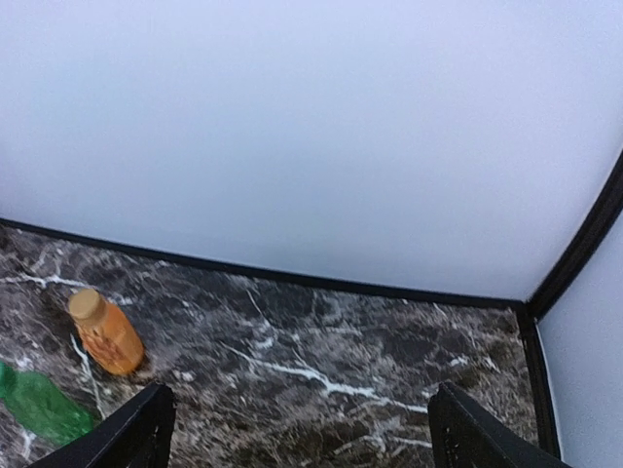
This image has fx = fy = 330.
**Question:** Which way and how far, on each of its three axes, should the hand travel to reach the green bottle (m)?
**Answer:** left: 0.247, down: 0.152 and forward: 0.063

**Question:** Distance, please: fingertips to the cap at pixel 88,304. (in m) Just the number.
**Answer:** 0.300

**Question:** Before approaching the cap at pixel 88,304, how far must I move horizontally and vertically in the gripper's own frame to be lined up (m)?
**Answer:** left: 0.224 and down: 0.105

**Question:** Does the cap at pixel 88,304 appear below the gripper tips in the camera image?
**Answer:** no

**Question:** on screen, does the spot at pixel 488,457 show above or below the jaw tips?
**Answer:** below

